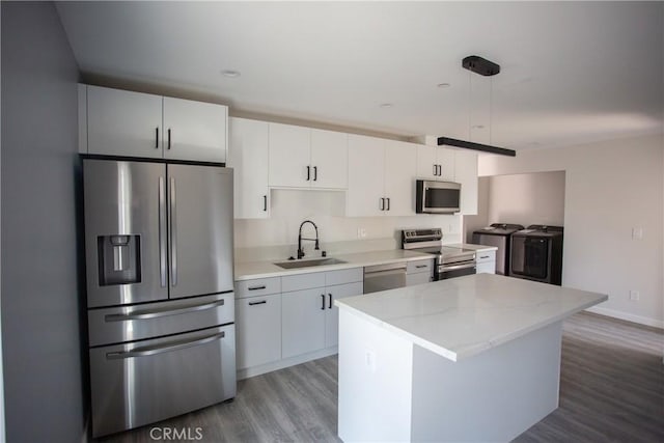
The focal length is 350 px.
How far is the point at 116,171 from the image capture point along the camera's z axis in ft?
7.04

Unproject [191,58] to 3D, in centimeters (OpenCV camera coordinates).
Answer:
(-87, -101, 217)

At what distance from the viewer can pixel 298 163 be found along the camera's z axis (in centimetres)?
334

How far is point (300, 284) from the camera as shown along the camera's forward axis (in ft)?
10.1

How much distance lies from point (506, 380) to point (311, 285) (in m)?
1.67

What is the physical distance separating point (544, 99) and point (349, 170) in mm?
1832

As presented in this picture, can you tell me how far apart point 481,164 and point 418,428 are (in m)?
5.53

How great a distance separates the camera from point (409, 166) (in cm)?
420

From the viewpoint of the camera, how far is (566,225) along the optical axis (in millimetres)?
5078

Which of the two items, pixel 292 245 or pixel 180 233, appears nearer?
pixel 180 233

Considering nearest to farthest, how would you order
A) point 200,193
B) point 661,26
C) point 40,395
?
point 40,395 < point 661,26 < point 200,193

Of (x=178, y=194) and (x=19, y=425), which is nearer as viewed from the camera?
(x=19, y=425)

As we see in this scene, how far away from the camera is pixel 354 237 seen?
4.13m

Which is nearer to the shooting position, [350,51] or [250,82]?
[350,51]

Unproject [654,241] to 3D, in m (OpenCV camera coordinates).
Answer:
(3.93, 0.24, 4.26)

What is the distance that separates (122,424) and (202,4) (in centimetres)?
247

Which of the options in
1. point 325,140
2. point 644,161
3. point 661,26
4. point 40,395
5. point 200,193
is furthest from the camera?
point 644,161

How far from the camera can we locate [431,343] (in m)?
1.46

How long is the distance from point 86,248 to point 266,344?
1545mm

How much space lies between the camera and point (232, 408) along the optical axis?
8.31 ft

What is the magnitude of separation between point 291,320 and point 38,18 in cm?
251

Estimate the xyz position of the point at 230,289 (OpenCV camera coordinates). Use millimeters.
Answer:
(-746, 505, 2578)

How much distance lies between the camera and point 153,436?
224cm
